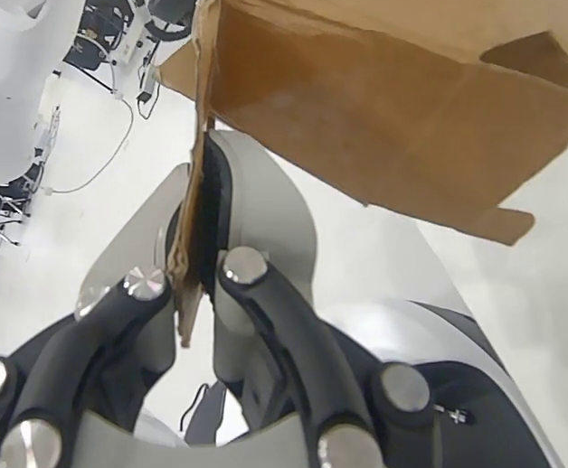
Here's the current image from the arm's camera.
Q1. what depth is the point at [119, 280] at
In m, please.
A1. Looks like 0.086 meters.

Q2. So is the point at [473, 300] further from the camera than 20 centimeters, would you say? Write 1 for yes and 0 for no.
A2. 1

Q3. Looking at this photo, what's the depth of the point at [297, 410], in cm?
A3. Close to 7.1 centimeters.

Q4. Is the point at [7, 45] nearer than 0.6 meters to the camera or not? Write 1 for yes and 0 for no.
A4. 1

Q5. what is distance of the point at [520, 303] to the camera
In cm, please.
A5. Approximately 29.5 centimeters.

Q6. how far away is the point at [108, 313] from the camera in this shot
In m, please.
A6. Approximately 0.075 meters.

